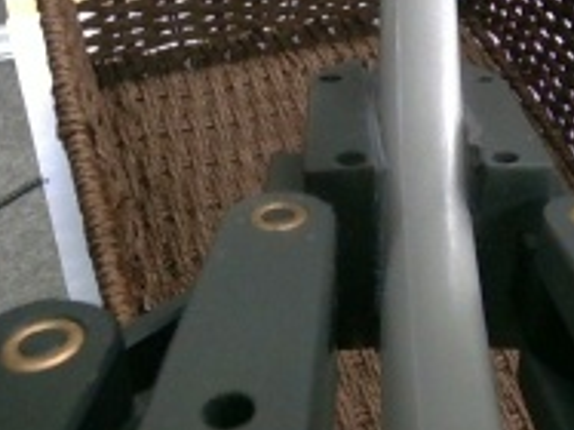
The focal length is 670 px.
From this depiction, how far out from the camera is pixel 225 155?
357mm

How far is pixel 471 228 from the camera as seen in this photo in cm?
8.6

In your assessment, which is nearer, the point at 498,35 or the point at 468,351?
the point at 468,351

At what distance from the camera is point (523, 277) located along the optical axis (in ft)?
0.286

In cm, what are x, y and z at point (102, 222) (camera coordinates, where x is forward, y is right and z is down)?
(20.2, -5.3, 0.2)

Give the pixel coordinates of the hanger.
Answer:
(434, 274)

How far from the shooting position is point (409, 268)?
0.083m

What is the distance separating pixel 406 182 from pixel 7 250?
1.128m

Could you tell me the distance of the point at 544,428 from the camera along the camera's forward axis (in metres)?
0.080

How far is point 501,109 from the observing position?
10.0 centimetres

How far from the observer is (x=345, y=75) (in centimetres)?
11.8

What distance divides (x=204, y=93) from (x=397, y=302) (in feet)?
1.031

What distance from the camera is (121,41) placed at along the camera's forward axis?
376 millimetres

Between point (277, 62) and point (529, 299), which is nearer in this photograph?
point (529, 299)

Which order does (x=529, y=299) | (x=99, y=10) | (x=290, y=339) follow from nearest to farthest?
(x=290, y=339)
(x=529, y=299)
(x=99, y=10)

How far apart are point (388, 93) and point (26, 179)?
1195 millimetres

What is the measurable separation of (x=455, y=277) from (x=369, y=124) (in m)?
0.028

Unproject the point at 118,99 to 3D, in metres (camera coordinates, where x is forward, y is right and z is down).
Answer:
(0.372, -0.090, -0.063)
